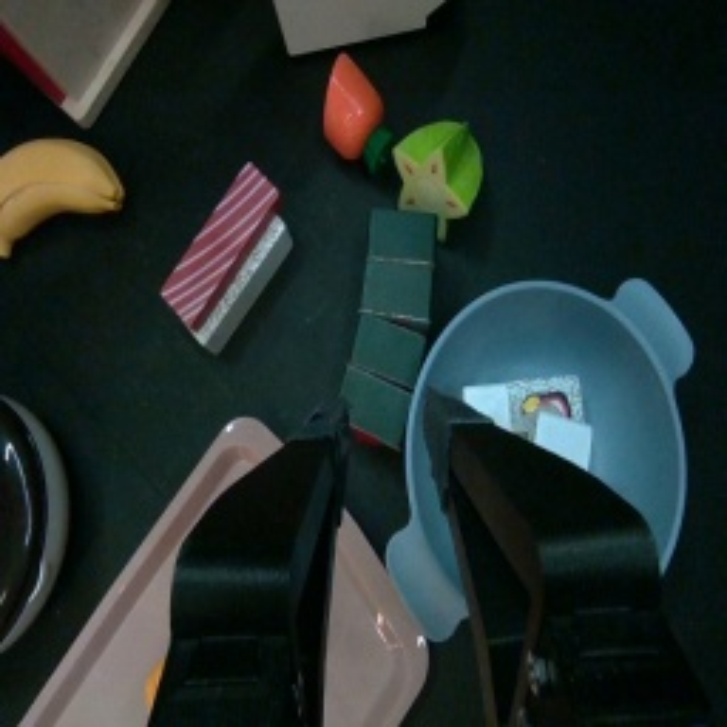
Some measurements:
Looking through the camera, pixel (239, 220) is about 28 centimetres away.
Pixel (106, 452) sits 30 centimetres from the camera.
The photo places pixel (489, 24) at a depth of 33 centimetres.
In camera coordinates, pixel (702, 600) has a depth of 26 centimetres.
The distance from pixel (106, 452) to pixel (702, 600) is 38 centimetres.
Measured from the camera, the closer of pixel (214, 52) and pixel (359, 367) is pixel (359, 367).
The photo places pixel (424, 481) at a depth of 25 centimetres.
